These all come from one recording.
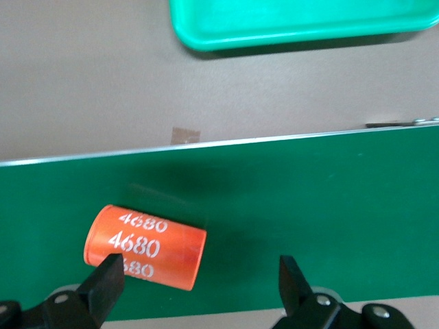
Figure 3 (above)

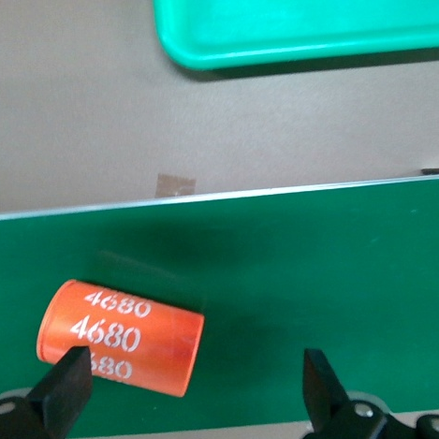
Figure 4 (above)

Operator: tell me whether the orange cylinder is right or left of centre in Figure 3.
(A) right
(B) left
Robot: (B) left
